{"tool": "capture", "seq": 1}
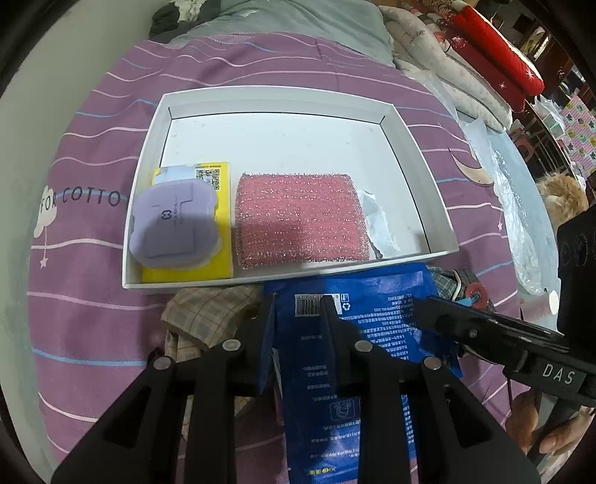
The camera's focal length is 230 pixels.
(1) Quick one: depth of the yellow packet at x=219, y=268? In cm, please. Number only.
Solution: 14.9
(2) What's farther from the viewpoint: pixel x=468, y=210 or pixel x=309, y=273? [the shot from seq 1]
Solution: pixel x=468, y=210
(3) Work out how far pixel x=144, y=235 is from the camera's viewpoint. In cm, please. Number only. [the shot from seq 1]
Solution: 12.7
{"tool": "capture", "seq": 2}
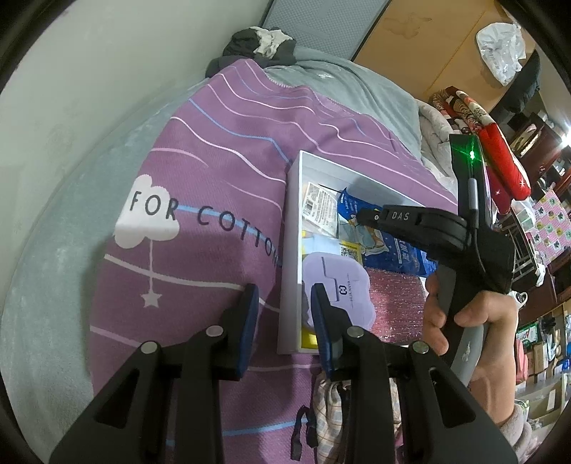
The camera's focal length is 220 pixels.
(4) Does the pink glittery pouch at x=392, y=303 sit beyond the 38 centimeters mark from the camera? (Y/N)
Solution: N
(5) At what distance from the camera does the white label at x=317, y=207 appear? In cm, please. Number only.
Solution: 22.7
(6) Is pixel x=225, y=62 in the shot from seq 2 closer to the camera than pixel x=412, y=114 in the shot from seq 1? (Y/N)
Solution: N
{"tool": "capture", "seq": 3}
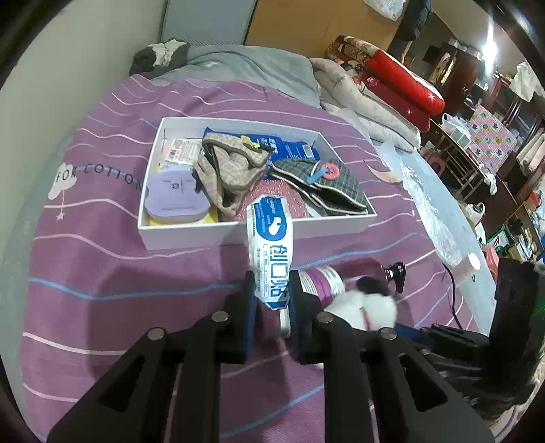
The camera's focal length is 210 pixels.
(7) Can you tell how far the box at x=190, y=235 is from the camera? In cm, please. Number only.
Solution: 17.3
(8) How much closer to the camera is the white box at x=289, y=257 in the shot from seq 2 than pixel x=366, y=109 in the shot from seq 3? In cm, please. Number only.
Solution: 50.4
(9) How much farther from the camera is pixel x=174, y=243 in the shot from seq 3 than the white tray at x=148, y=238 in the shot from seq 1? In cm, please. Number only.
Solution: 4.8
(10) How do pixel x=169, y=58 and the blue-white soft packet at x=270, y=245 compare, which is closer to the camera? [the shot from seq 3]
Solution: blue-white soft packet at x=270, y=245
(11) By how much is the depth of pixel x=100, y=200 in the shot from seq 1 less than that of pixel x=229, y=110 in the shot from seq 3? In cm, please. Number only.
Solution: 19.3
